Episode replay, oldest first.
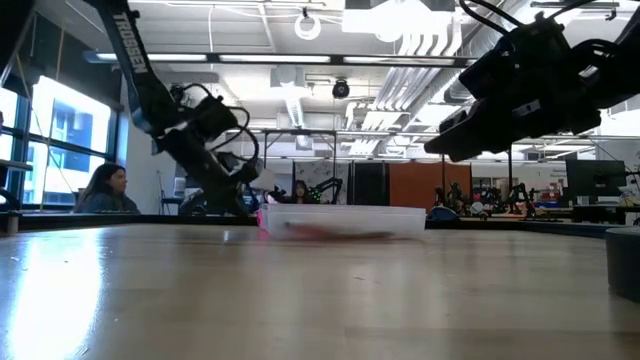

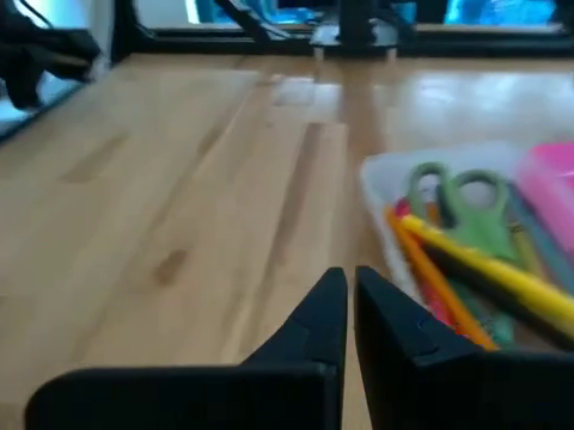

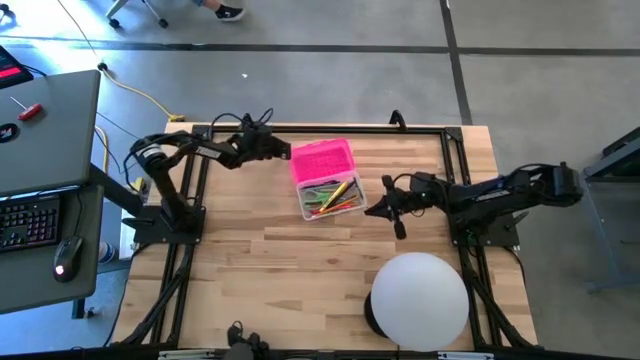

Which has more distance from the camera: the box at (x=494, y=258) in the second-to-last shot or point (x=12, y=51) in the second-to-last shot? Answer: Point (x=12, y=51) in the second-to-last shot.
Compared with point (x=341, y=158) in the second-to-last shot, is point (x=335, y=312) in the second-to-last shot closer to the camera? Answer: Yes.
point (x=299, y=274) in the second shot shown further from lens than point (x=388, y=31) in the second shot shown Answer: No.
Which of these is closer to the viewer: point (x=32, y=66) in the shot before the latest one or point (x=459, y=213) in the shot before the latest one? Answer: Point (x=459, y=213) in the shot before the latest one.
